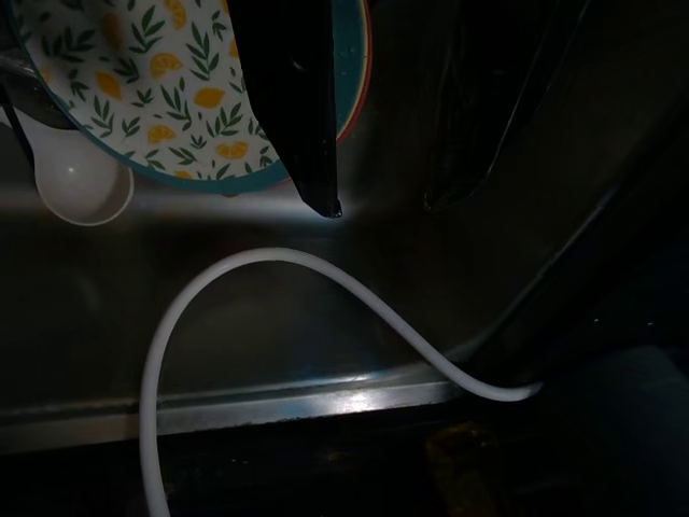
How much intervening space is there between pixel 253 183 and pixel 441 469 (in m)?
0.30

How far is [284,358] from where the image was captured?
1.152 ft

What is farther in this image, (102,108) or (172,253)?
(172,253)

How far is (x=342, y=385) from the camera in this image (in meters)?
0.35

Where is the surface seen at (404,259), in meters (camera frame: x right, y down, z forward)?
(0.055, -0.006, 0.392)

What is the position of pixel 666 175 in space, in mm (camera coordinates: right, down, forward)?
(164, -46, 215)

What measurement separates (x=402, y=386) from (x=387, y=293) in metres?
0.08

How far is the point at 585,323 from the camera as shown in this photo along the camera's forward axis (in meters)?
0.29

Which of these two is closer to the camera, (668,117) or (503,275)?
(668,117)

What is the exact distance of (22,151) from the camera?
33.1 centimetres

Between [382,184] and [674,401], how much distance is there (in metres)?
0.29

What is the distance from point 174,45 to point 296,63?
0.844 feet

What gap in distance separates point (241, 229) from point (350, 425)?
0.20 meters

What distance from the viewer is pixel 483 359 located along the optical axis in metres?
0.35

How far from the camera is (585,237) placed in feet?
0.84

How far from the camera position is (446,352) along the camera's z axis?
0.35 meters

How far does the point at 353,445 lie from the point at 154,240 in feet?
0.83

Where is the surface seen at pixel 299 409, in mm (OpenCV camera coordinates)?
(-35, 116, 340)

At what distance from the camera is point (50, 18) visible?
0.846ft

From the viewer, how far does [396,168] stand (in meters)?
0.41

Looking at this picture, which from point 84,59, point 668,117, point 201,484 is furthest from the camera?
point 201,484

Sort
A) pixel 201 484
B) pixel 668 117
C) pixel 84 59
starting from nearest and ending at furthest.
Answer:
1. pixel 668 117
2. pixel 84 59
3. pixel 201 484

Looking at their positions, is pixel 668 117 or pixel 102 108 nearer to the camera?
pixel 668 117
